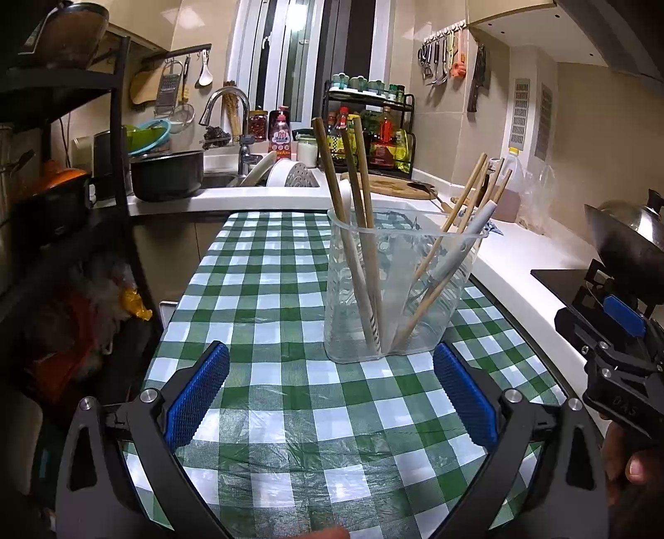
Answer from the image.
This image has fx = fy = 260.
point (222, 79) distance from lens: 33.4 in.
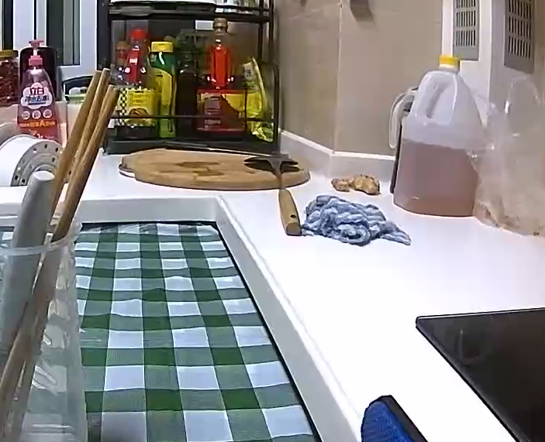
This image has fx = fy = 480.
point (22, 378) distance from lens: 8.4 in.
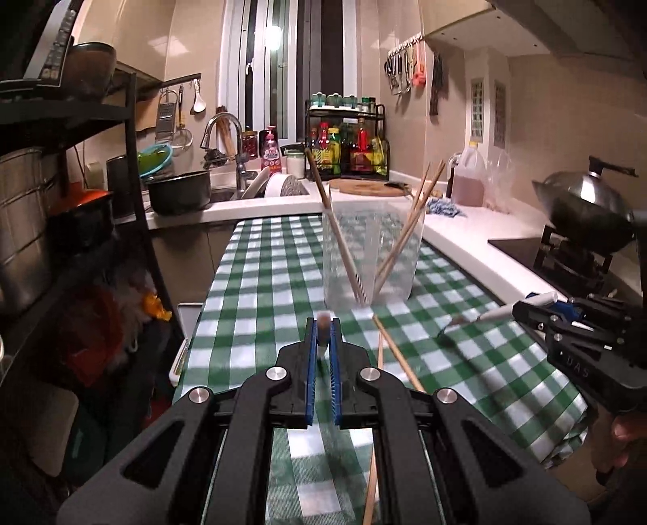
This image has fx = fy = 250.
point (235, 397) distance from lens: 2.6 in.
